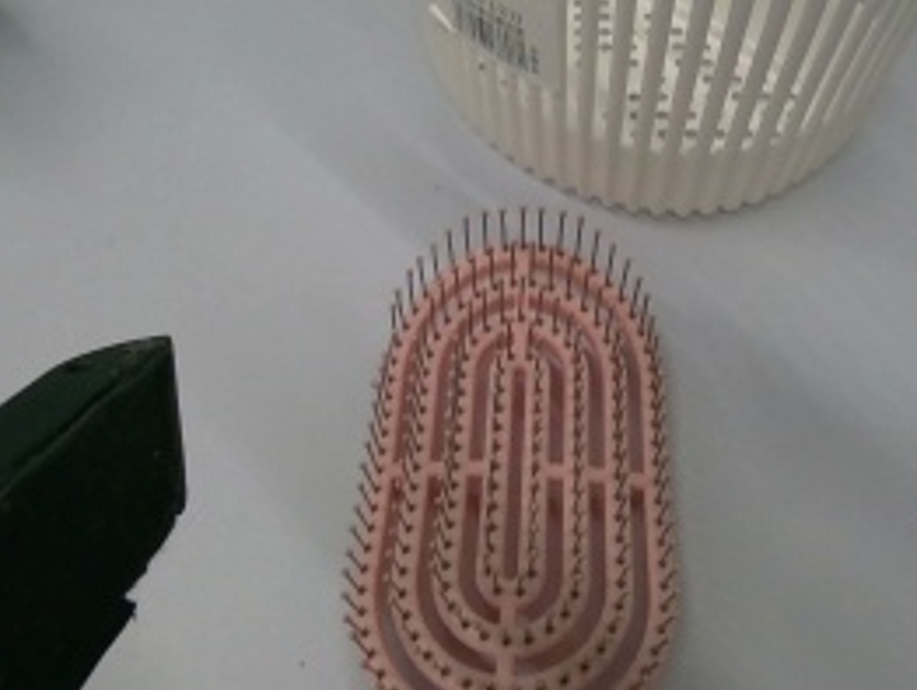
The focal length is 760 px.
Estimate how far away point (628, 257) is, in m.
0.220
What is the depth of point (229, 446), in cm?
19.9
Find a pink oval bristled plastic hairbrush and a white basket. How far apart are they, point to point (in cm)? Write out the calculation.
Pink oval bristled plastic hairbrush: at (516, 558), depth ≈ 16.9 cm
White basket: at (670, 22), depth ≈ 16.5 cm
Offset across the image ≈ 12.2 cm
Depth offset = 16.9 - 16.5 = 0.4 cm
Total distance = √(offset across the image² + depth offset²) = √(12.2² + 0.4²) = 12.2 cm
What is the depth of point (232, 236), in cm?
23.7
